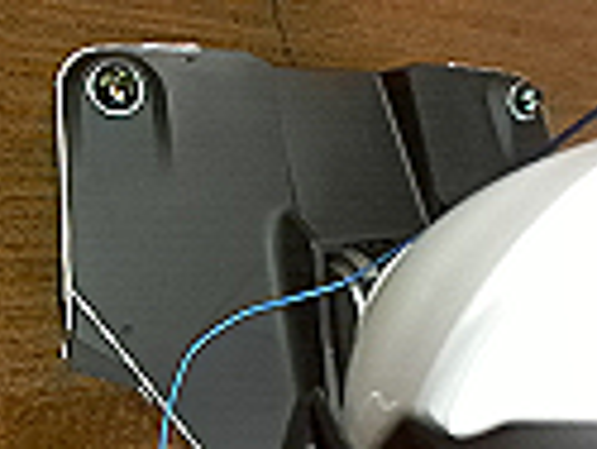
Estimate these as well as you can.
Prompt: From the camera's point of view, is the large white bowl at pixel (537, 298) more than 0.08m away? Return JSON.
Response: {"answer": true}

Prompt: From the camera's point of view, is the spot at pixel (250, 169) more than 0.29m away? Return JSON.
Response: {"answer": true}

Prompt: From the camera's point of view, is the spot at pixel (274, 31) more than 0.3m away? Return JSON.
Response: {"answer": true}

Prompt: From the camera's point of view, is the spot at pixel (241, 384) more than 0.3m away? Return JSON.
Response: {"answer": true}

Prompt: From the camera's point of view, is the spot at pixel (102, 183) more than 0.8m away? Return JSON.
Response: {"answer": false}

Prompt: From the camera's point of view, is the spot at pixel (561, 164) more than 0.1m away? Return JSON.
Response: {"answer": true}

